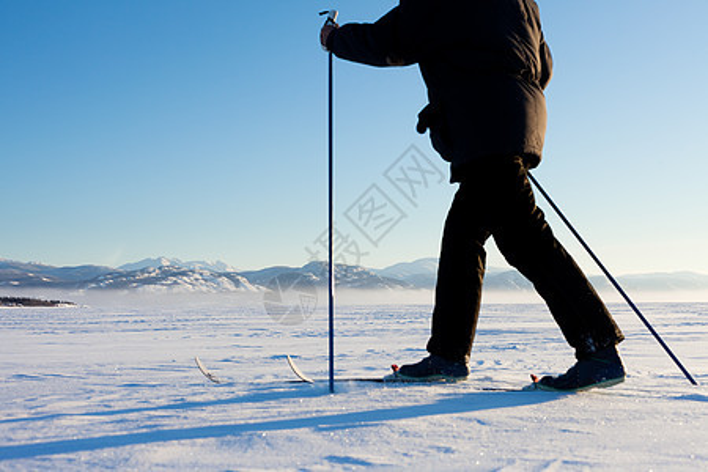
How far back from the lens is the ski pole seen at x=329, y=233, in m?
2.429
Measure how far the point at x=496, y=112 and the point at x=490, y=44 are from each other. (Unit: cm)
24.0
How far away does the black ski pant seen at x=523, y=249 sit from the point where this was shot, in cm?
225.7
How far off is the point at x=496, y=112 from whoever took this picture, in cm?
228.5
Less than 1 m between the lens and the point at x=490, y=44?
no
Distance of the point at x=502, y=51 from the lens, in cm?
233.4
